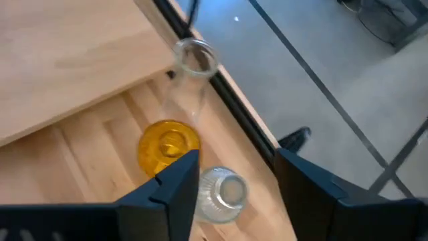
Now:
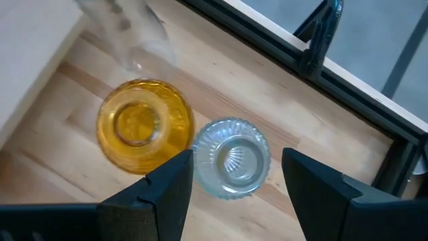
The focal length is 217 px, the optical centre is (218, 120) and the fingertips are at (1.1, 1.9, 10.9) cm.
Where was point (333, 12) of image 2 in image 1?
[302, 137]
